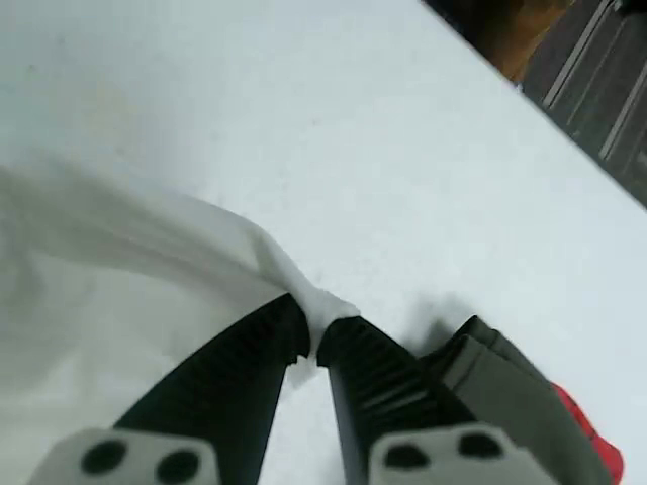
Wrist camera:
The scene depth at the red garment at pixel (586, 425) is 342 mm.
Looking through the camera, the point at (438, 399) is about 90 mm away.
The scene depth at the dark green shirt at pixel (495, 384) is 307 mm.
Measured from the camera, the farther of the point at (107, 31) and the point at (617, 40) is the point at (617, 40).
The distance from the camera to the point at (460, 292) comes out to 362 mm.
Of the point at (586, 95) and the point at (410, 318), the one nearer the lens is the point at (410, 318).
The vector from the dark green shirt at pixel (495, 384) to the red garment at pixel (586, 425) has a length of 97 mm.
